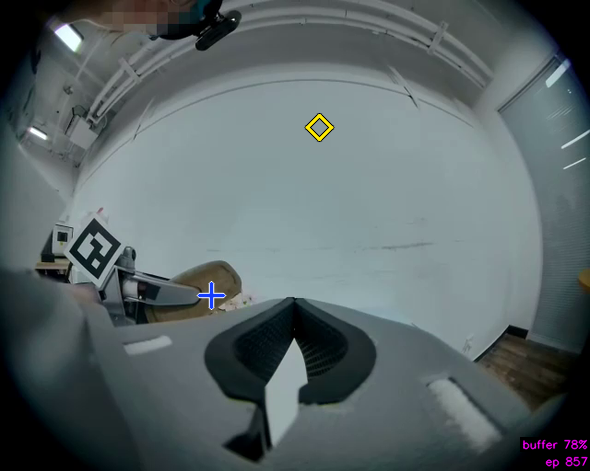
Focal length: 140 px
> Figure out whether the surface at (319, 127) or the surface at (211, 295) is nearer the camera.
the surface at (211, 295)
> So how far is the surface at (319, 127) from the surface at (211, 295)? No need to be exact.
around 30in
